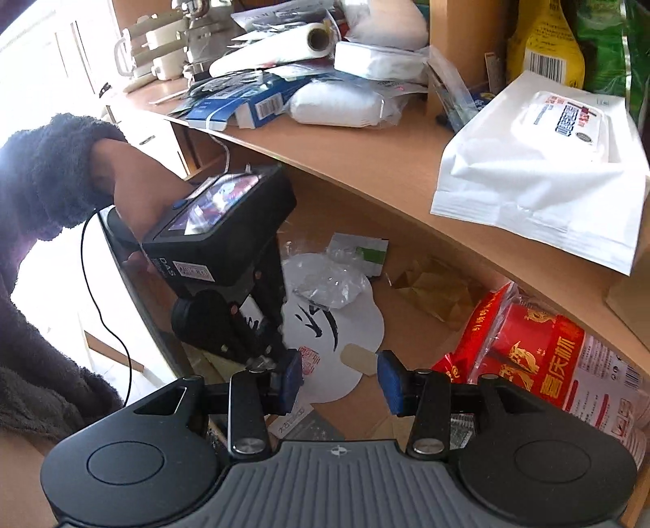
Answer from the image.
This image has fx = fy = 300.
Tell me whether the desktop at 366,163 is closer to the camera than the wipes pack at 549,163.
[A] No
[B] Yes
[A] No
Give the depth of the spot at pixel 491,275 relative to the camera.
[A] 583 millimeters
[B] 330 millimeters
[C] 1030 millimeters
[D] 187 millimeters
[B] 330 millimeters
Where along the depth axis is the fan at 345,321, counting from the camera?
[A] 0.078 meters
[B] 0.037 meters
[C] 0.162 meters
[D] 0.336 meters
[D] 0.336 meters
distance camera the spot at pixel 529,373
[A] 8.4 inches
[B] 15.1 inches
[A] 8.4 inches
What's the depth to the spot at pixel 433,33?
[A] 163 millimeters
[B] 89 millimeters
[A] 163 millimeters
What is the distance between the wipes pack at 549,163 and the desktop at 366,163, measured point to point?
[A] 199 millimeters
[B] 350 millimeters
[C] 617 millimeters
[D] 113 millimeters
[D] 113 millimeters
